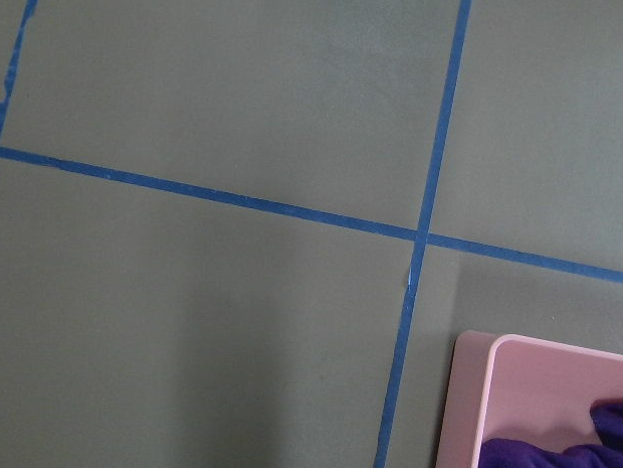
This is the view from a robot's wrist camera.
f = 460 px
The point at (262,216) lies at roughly 41.8 centimeters from the camera.
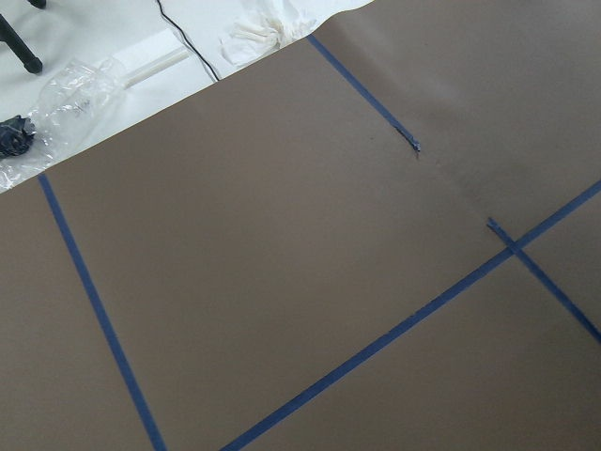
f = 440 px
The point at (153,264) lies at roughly 47.5 centimeters from the camera.
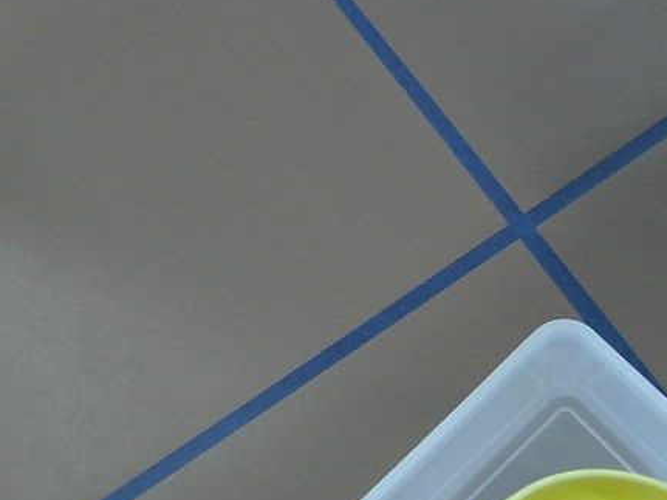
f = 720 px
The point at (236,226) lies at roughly 42.3 centimeters from the camera.
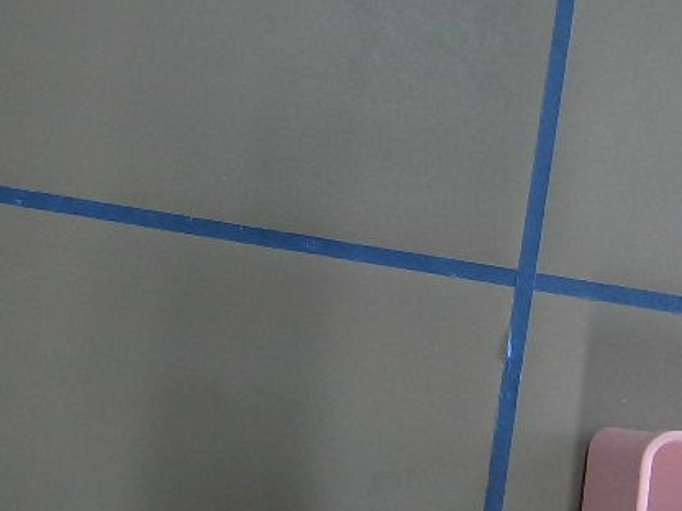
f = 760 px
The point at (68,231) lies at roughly 42.9 centimeters from the camera.
